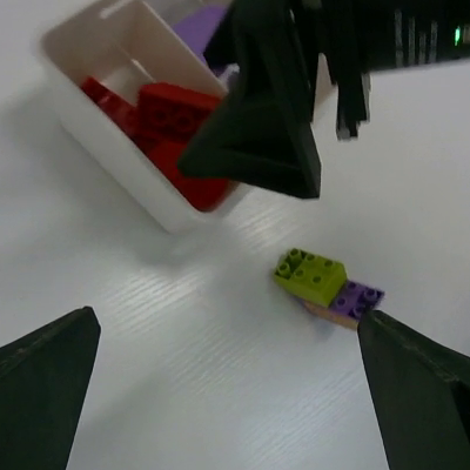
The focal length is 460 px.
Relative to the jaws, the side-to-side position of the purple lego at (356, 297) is 90 millimetres right.
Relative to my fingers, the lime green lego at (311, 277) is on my right.
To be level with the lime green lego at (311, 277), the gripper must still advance 132 millimetres.
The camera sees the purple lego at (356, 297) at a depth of 349 millimetres.
